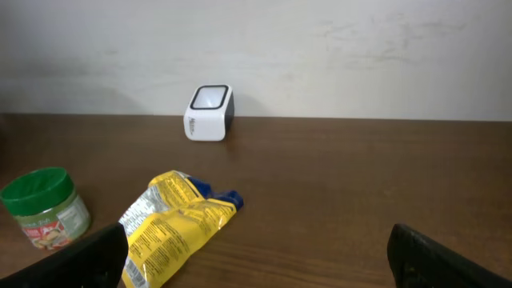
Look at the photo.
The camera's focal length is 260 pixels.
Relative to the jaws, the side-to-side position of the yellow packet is 87 mm left.
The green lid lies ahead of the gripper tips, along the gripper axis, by 175 mm.
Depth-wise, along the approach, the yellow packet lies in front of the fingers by 191 mm.
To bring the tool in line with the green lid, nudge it left.
